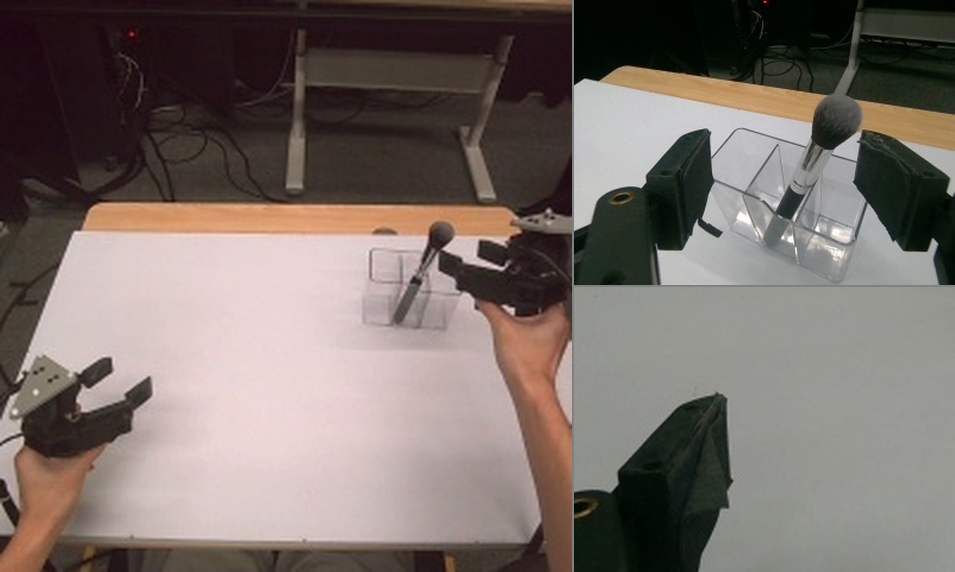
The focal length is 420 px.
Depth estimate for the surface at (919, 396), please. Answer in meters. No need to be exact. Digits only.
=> 0.27
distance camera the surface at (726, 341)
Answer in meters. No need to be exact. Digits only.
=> 0.31
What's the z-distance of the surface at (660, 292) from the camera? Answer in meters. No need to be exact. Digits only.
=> 0.35
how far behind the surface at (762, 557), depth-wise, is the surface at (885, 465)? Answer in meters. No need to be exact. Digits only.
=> 0.04
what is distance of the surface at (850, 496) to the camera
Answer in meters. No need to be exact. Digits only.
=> 0.21
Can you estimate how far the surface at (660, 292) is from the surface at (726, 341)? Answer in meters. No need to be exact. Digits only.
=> 0.09
